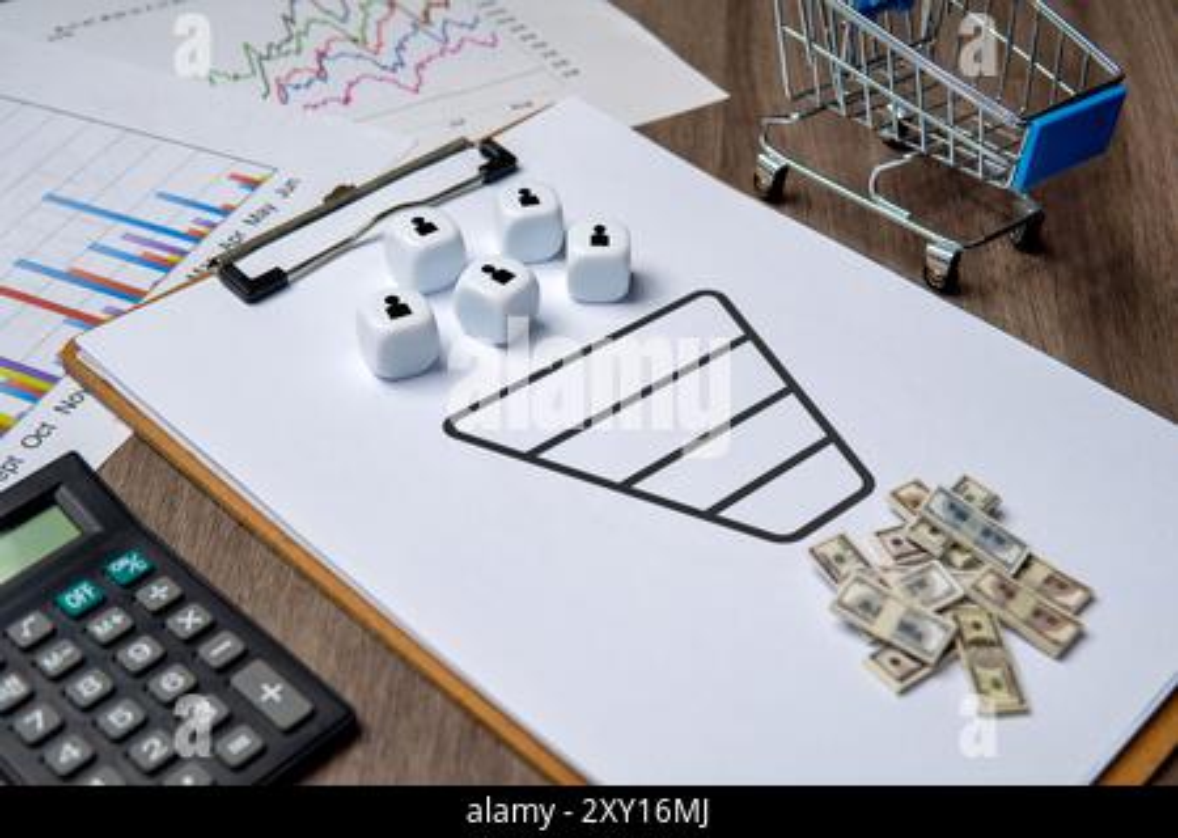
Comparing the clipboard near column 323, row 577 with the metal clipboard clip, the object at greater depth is the metal clipboard clip.
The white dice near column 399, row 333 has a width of 2.3 centimetres.
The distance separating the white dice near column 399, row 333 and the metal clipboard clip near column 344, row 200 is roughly 8.9 centimetres.
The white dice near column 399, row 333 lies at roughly 56.4 centimetres from the camera.
